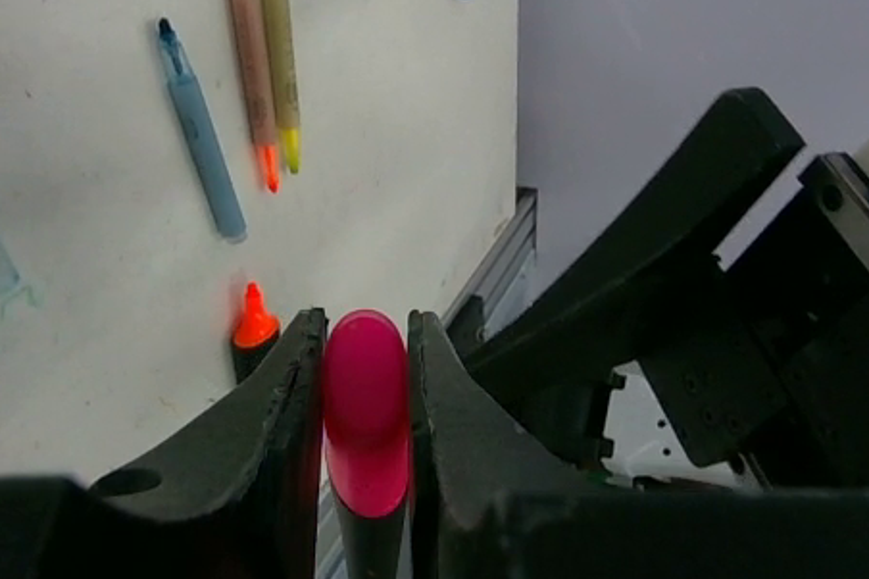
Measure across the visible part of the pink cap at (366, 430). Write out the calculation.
Real span ≈ 3.7 cm
Opposite edges: (361, 310), (371, 516)
Span in the image = √((371 - 361)² + (516 - 310)²) = 206 px
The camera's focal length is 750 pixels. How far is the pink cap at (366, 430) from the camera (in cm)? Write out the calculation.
Depth = focal length × real span / span in the image = 750 × 3.7 / 206 = 13.5 cm
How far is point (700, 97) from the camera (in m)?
0.72
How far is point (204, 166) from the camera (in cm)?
31.2
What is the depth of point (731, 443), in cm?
19.9
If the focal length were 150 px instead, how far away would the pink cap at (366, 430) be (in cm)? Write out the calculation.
Depth = focal length × real span / span in the image = 150 × 3.7 / 206 = 2.7 cm
